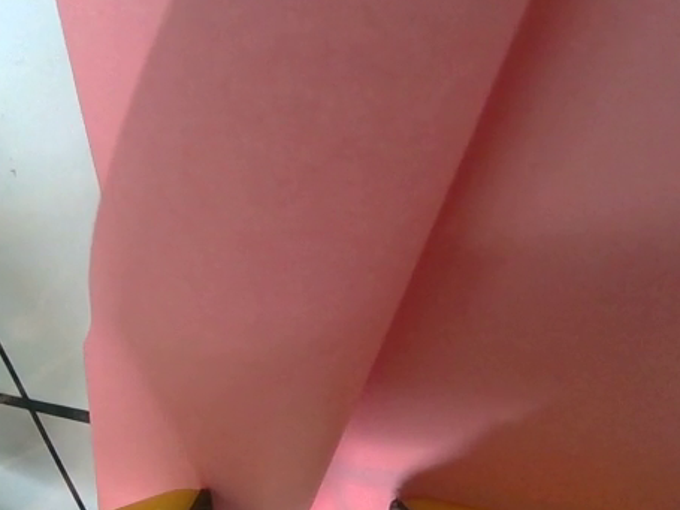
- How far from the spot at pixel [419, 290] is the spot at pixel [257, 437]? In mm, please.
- 38 mm
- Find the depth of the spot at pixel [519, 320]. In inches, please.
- 2.6 in
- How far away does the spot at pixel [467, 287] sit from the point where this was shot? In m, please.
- 0.067 m
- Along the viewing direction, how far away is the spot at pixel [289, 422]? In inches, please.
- 3.4 in
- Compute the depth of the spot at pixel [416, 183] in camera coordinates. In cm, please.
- 6.3 cm
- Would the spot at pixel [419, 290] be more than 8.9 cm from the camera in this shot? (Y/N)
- N
